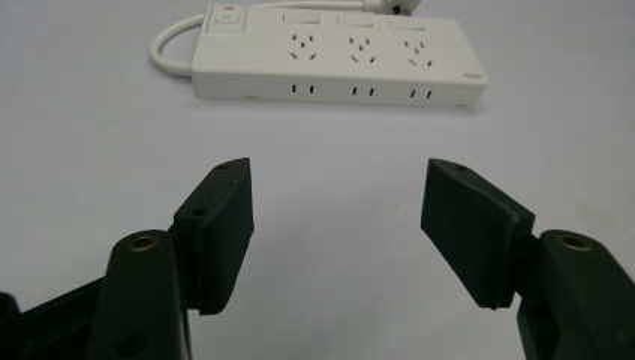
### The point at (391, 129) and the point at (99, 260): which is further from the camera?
the point at (391, 129)

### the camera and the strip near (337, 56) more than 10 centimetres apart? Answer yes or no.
yes

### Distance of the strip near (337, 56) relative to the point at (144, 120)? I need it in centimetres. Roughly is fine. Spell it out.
fourteen centimetres

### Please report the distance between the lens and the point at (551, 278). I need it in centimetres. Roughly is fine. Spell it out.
six centimetres

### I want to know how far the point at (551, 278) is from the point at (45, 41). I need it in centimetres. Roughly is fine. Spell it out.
thirty-five centimetres

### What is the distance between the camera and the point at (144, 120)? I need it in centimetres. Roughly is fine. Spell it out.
twenty-two centimetres

